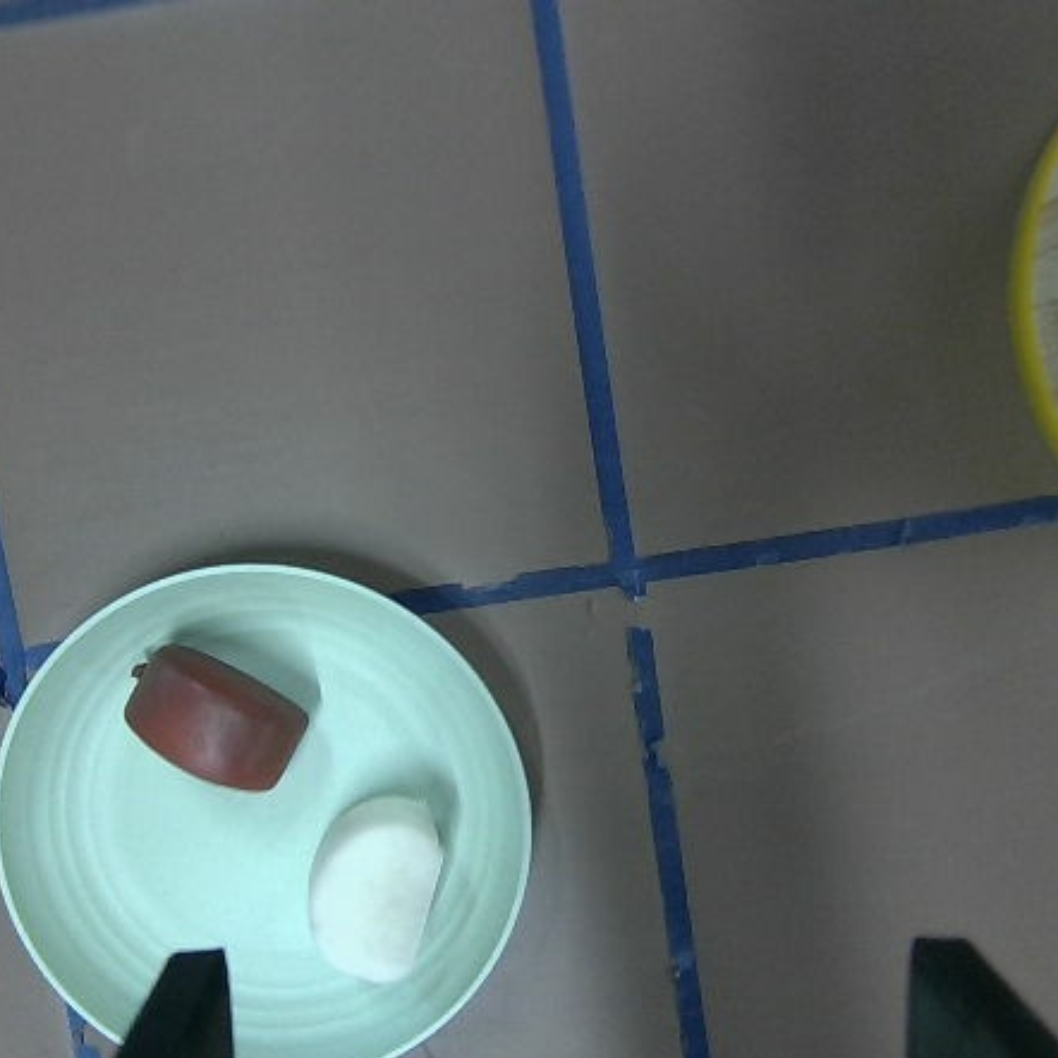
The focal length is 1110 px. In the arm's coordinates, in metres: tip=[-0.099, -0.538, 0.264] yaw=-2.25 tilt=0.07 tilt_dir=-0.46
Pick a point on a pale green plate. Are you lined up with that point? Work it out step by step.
Pale green plate: at (130, 860)
Going straight down, the gripper lands at: (525, 698)
Offset right in the image ≈ -0.155 m
Offset up in the image ≈ -0.061 m
Image right, in the arm's axes = (cos(yaw), sin(yaw)) = (cos(-2.25), sin(-2.25)) = (-0.628, -0.778)
Image up, in the arm's axes = (-sin(yaw), cos(yaw)) = (0.778, -0.628)
Move = offset right × image right + offset up × image up = -0.155 × (-0.628, -0.778) + (-0.061) × (0.778, -0.628) = (0.050, 0.159) m
New position = tip + move = (-0.099, -0.538) + (0.050, 0.159) = (-0.049, -0.379) m
Distance to move = √(0.050² + 0.159²) = 0.167 m
Lined up (within 0.02 m)? 0.167 ≥ 0.02, so no
